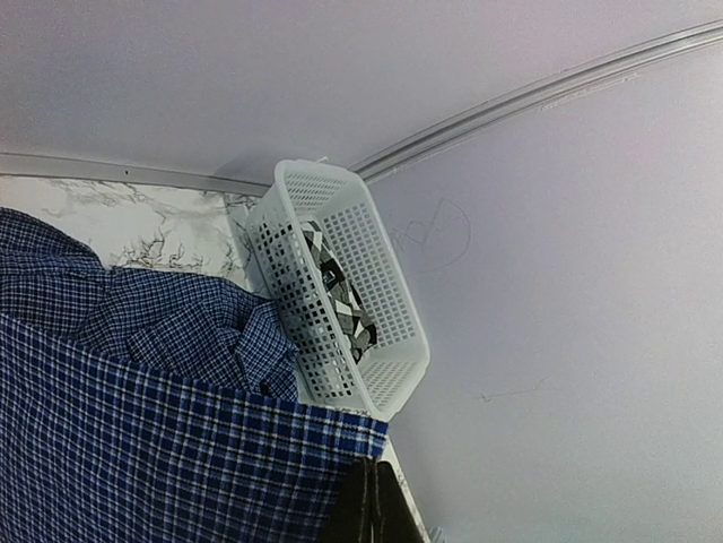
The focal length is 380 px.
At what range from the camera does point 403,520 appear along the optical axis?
0.064 meters

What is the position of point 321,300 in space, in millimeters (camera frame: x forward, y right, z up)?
(431, -54, -24)

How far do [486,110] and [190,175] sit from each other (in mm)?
463

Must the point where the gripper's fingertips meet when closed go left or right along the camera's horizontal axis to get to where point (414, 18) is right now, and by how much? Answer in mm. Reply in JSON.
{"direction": "right", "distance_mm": 42}

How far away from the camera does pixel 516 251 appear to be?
0.593m

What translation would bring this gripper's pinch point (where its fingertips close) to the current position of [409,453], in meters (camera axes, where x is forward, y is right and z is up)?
(0.606, 0.080, -0.290)

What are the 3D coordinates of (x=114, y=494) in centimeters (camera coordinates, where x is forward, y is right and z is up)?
(9.9, -8.9, -7.6)

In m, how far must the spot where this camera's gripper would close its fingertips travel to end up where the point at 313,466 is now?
0.016

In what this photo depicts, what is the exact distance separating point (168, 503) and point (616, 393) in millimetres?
665

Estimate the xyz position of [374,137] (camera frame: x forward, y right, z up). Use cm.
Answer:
(56.9, 0.9, 22.1)

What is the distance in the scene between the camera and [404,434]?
0.701 m

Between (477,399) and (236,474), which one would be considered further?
(477,399)

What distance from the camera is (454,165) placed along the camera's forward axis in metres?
0.623

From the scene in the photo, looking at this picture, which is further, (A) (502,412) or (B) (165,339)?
(A) (502,412)

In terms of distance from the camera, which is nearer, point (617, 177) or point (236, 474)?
point (236, 474)

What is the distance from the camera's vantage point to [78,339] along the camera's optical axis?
248 mm

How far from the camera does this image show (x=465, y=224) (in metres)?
0.625

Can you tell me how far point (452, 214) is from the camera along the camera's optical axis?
0.633 meters

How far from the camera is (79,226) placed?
0.932 ft

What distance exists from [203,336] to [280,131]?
269 mm

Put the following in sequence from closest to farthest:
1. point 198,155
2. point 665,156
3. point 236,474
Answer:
point 236,474
point 198,155
point 665,156

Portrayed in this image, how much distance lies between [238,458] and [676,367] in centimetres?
68.5

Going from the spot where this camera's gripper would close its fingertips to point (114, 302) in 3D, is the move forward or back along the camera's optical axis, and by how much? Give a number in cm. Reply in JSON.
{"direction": "forward", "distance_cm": 19.7}

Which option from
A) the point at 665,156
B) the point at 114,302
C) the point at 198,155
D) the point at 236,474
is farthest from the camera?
the point at 665,156

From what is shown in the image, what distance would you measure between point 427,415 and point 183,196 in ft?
1.816

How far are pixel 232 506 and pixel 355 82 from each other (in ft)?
1.363

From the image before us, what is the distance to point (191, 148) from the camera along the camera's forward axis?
0.395 meters
